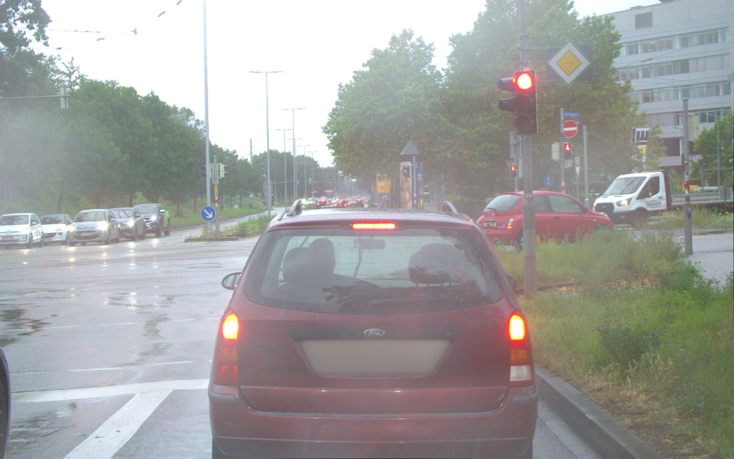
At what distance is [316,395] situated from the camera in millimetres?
6106

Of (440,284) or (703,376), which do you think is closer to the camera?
(440,284)

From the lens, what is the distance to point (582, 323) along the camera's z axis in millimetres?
12251

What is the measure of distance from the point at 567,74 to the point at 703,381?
26.5 ft

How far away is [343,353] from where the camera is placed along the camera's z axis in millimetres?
6090

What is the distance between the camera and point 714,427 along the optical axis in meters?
7.81

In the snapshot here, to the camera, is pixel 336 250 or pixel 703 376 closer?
pixel 336 250

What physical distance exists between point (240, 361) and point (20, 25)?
66064 mm

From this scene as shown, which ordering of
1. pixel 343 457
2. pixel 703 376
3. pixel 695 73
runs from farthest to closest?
pixel 703 376 → pixel 695 73 → pixel 343 457

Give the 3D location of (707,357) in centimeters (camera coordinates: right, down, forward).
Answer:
(258, 99, 985)

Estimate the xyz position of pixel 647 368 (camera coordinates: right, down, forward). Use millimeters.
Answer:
(2047, 1035, 9466)

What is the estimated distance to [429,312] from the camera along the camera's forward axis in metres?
6.08

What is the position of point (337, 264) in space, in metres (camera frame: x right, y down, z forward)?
(-0.13, 0.19, 6.20)

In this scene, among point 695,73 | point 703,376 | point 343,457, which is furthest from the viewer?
point 703,376

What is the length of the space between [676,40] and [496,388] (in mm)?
2236

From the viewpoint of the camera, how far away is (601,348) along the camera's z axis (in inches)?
425

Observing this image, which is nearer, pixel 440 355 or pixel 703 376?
pixel 440 355

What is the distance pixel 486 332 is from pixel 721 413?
8.80 feet

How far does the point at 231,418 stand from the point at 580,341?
5.98 m

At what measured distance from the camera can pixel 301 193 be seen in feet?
20.3

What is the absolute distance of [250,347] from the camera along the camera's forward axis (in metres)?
6.14

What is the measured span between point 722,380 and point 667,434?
154 cm

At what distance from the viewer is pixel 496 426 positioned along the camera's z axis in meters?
6.05
